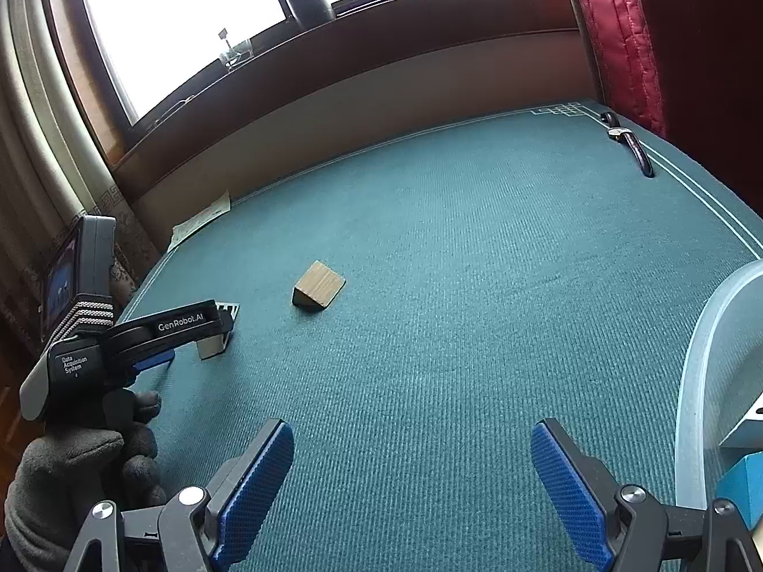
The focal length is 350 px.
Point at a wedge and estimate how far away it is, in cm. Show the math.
Position in the image: (318, 285)
Opposite edges: (301, 308), (332, 269)
Apparent span = √((332 - 301)² + (308 - 269)²) = 50 px
True span ≈ 3.7 cm
Distance = focal length · true span / apparent span = 350 · 3.7 / 50 = 25.9 cm
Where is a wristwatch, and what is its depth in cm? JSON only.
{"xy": [633, 144], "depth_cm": 25.9}
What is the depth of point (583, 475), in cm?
7.8
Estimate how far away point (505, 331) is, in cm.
18.4
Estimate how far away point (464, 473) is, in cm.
14.0
